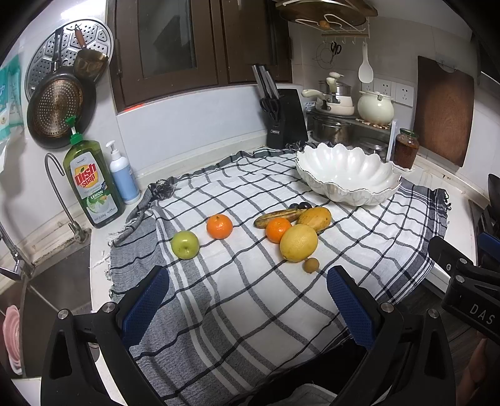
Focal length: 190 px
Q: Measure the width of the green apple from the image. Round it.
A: Around 0.05 m.
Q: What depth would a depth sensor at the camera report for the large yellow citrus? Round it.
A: Around 0.27 m.
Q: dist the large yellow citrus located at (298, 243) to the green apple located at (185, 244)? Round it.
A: Around 0.18 m.
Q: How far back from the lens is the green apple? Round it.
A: Around 0.30 m.
